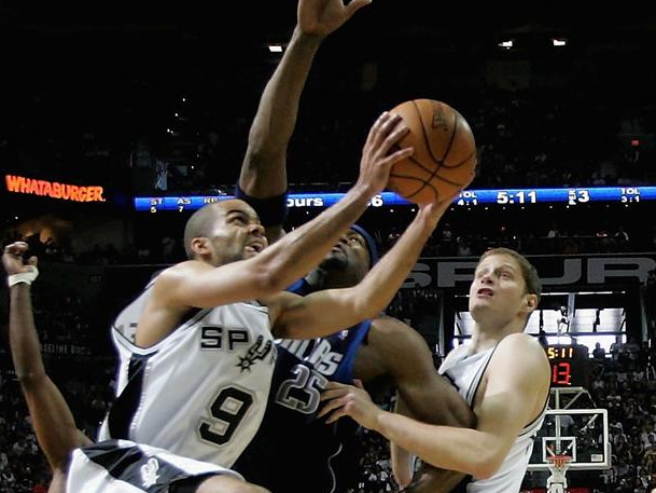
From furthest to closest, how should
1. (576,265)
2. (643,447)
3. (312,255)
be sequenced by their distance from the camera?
(576,265)
(643,447)
(312,255)

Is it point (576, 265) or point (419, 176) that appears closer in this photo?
point (419, 176)

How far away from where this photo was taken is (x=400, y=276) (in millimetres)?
3575

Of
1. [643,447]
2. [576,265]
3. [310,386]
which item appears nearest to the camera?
[310,386]

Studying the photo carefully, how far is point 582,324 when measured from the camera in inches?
959

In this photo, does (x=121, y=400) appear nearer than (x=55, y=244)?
Yes

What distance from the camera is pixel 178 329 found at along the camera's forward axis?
345cm

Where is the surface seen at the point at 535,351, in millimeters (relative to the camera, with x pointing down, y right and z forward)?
(368, 732, 3917)

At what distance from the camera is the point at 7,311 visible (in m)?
24.5

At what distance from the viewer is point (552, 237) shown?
2331cm

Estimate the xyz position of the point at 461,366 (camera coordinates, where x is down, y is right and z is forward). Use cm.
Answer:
(44, 50, 413)

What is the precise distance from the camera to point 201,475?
3141 mm

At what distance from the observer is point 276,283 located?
3.23 metres

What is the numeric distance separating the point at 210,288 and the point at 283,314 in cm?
49

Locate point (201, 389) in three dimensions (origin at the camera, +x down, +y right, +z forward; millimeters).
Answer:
(438, -385, 3397)

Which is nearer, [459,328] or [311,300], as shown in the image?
[311,300]

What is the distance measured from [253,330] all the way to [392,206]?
2071 centimetres

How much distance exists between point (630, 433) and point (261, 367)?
52.3 feet

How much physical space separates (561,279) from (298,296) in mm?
19417

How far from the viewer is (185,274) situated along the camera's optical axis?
3417 millimetres

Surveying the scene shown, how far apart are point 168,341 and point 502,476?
1.39 m

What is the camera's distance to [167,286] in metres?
3.44

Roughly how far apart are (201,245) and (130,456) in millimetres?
762
